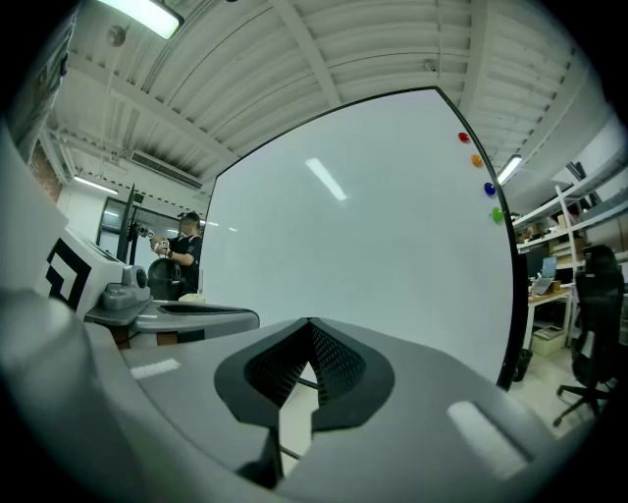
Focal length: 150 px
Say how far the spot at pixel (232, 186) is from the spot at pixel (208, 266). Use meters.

Approximately 0.405 meters

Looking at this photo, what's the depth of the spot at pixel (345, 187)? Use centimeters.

Approximately 35.8 centimeters

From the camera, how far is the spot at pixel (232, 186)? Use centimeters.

Approximately 64.9 centimeters

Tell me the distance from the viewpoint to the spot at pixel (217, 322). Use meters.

Approximately 0.089 meters

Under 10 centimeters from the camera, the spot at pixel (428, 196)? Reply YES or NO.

NO

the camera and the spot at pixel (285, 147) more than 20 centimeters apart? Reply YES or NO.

YES

